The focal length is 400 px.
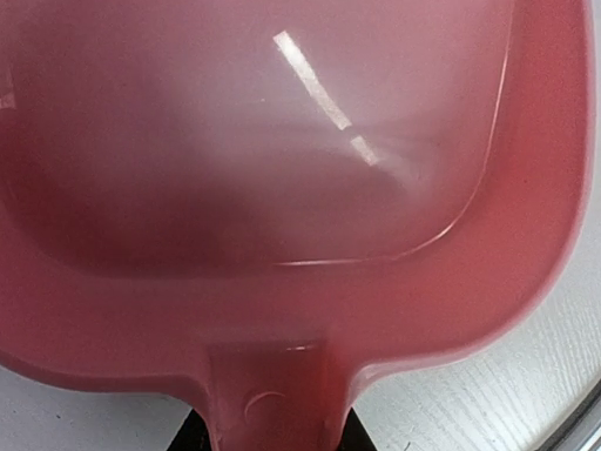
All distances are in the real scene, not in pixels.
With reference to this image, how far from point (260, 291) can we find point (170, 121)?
0.136 ft

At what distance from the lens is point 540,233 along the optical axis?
7.8cm

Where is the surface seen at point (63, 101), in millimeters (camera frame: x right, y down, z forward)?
(-52, -27, 74)

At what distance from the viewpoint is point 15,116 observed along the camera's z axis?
71mm

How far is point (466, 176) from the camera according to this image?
0.319 ft

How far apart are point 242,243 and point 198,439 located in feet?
0.144

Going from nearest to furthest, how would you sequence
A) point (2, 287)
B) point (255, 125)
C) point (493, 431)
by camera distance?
1. point (2, 287)
2. point (255, 125)
3. point (493, 431)

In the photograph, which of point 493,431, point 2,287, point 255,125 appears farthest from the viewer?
point 493,431

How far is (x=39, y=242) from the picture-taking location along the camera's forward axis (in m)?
0.078

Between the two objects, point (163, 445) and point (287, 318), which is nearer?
point (287, 318)

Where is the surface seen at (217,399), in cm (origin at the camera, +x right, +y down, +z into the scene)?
(-1.4, 3.1, 6.6)

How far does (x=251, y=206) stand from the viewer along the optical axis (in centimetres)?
8.8

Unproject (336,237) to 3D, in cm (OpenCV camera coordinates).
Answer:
(0.8, 0.3, 9.4)

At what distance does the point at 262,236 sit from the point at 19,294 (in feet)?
0.179

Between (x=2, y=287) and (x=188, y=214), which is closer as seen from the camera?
(x=2, y=287)

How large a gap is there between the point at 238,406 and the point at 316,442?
17 mm

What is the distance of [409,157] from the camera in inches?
3.67

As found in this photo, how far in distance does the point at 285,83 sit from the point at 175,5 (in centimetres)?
3.1

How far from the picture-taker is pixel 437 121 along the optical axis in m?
0.093

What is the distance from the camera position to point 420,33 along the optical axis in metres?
0.087

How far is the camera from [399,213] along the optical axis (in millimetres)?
96

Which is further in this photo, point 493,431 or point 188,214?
point 493,431

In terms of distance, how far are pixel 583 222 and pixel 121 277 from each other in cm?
15.0
